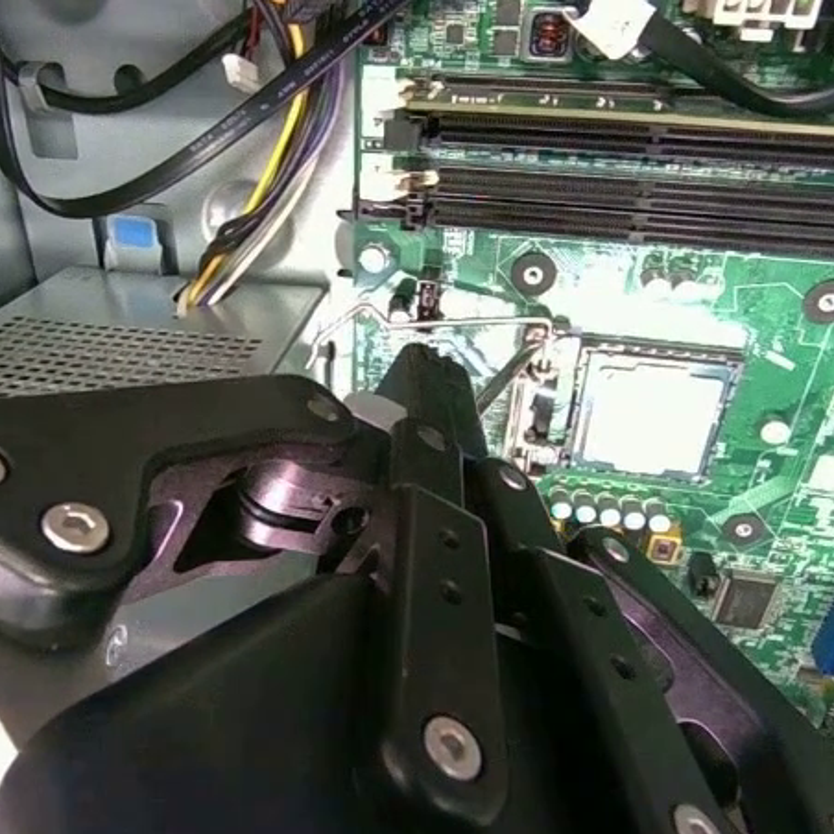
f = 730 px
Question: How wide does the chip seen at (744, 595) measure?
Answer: 16 millimetres

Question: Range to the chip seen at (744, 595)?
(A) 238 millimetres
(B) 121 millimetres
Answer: (A) 238 millimetres

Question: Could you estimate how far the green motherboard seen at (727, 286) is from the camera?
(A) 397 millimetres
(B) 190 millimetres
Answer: (B) 190 millimetres

